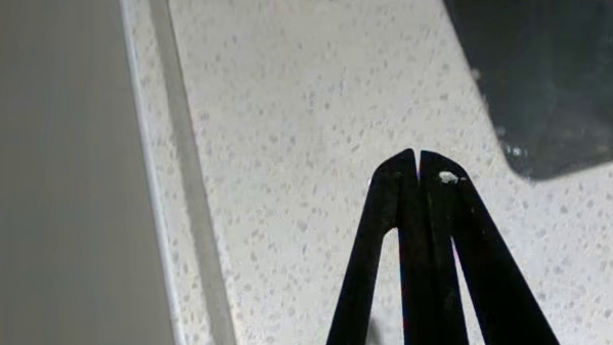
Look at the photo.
closer one (the surface at 268,19, the surface at 166,216) = the surface at 166,216
estimated depth of the surface at 440,36 = 35.7 cm
range to the surface at 271,233 = 32.4 cm
